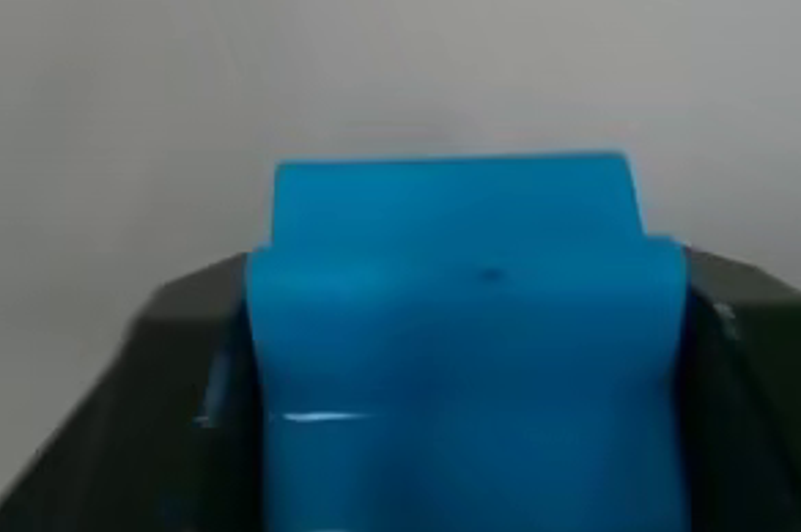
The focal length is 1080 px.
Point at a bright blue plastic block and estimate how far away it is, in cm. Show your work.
Position in the image: (464, 319)
Endpoints: (261, 371), (672, 357)
Size in pixels = sqrt((672 - 261)^2 + (371 - 357)^2) = 411 px
True size ≈ 3.0 cm
Distance from the camera = focal length * true size / size in pixels = 1080 * 3.0 / 411 = 7.9 cm
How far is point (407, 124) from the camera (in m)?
0.119
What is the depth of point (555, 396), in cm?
7.8
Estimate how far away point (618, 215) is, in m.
0.081
